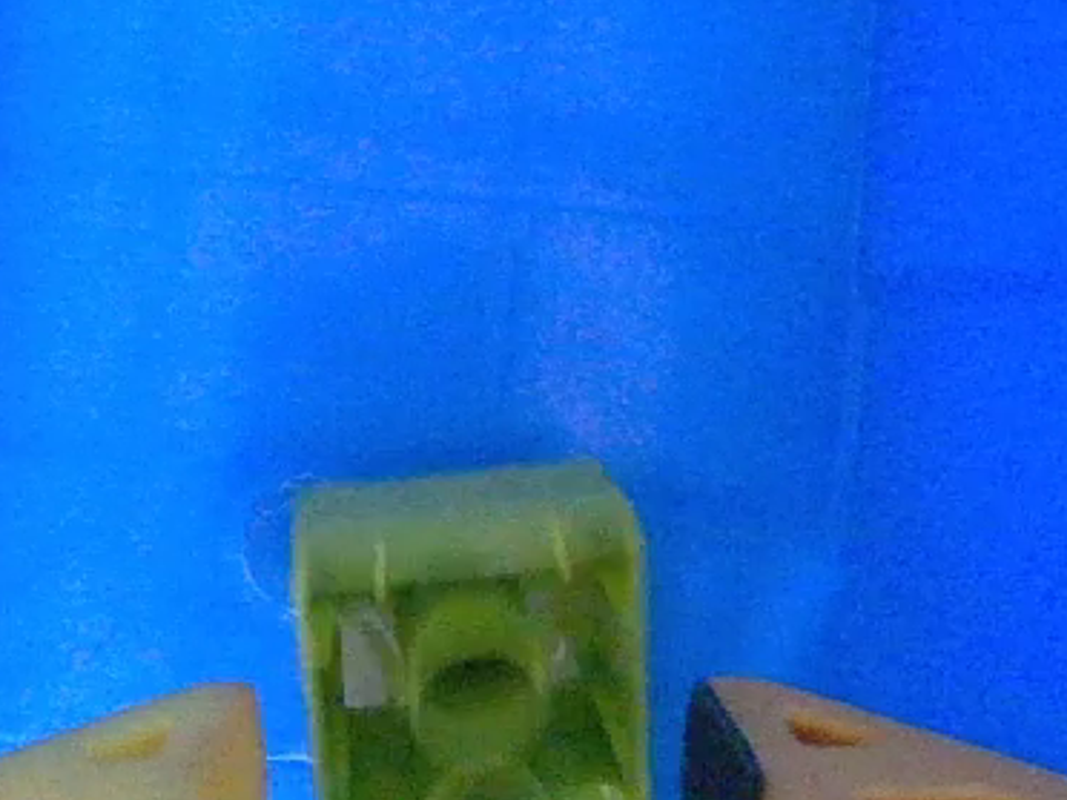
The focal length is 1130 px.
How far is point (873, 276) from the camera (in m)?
0.132
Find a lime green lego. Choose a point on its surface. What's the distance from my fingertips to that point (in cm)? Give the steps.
Where the fingertips would meet: pixel (477, 744), depth ≈ 9.3 cm
Lime green lego: pixel (468, 603), depth ≈ 10.8 cm
Ahead = object depth − fingertip depth = 10.8 − 9.3 = 1.5 cm
Right of the fingertips ≈ -0.1 cm
Down from the fingertips ≈ -0.8 cm
Distance = √(ahead² + right² + down²) = √(1.5² + (-0.1)² + (-0.8)²) = 1.7 cm
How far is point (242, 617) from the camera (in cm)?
13.1
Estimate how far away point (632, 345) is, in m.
0.134
